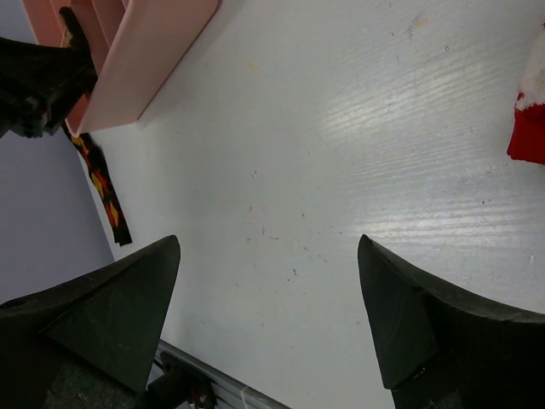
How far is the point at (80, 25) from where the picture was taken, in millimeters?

Around 382 mm.

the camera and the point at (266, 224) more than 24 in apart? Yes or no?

no

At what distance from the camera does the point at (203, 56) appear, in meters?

It's roughly 0.334 m from the lens.

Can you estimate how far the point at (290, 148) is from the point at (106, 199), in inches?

My estimate is 21.2 in.

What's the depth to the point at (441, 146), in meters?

It's roughly 0.195 m from the lens.

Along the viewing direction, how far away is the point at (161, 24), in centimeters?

28.3 cm or so.

